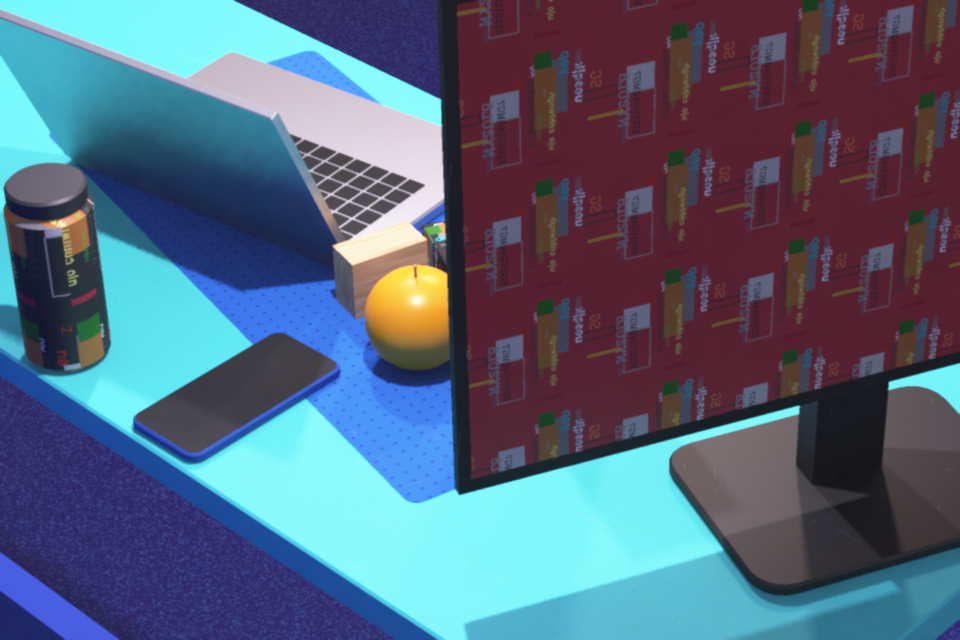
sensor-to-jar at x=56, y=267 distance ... 6.1 feet
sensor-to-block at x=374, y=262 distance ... 6.4 feet
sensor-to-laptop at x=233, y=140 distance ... 6.3 feet
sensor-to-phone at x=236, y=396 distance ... 6.1 feet
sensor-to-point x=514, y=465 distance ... 5.4 feet
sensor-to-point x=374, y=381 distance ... 6.2 feet
